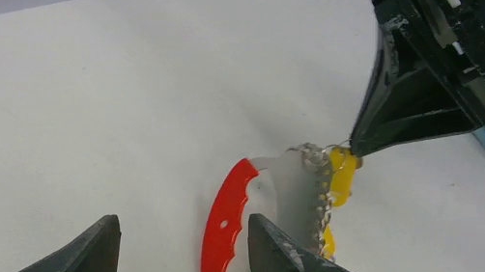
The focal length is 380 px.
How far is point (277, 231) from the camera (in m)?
0.124
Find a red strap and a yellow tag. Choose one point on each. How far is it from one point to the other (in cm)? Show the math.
Red strap: pixel (224, 225), depth ≈ 32.1 cm
Yellow tag: pixel (344, 162), depth ≈ 28.4 cm
Gap across the image ≈ 10.2 cm
Depth gap = 32.1 - 28.4 = 3.7 cm
Straight-line distance = √(gap across the image² + depth gap²) = √(10.2² + 3.7²) = 10.9 cm
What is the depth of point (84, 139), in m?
0.374
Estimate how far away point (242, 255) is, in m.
0.313
